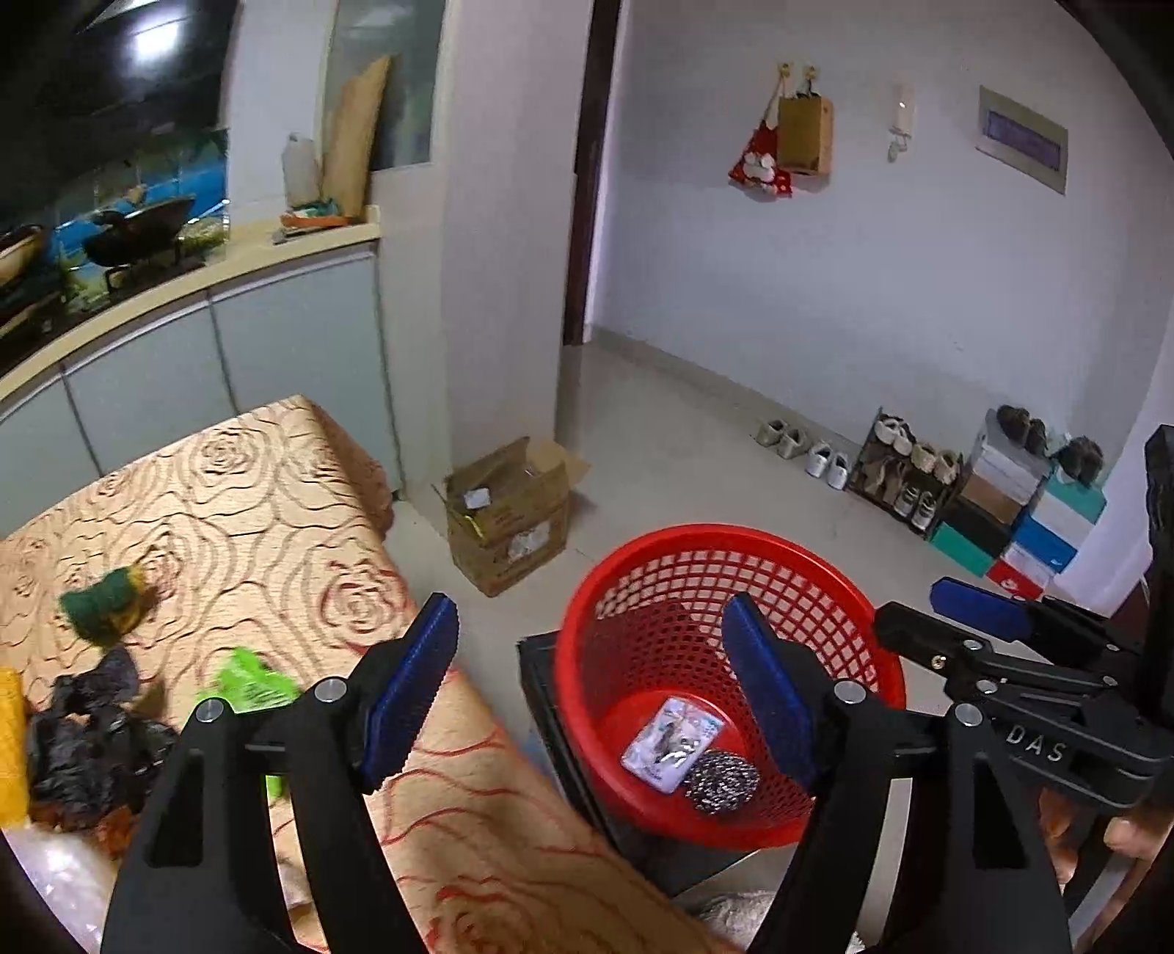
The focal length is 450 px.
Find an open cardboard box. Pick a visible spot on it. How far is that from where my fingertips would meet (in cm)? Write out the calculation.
Where the fingertips would meet: pixel (585, 606), depth ≈ 13.1 cm
Open cardboard box: pixel (511, 508), depth ≈ 94.1 cm
Ahead = object depth − fingertip depth = 94.1 − 13.1 = 81.0 cm
Right of the fingertips ≈ -15.8 cm
Down from the fingertips ≈ 0.9 cm
Straight-line distance = √(ahead² + right² + down²) = √(81.0² + (-15.8)² + 0.9²) = 82.5 cm
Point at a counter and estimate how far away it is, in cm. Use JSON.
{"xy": [221, 331], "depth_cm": 63.2}
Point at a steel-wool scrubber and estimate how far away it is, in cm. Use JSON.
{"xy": [721, 781], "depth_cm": 27.9}
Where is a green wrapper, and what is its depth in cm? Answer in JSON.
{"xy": [244, 686], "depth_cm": 14.5}
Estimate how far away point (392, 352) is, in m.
0.938
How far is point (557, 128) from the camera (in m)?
0.674
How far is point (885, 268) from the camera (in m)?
1.248
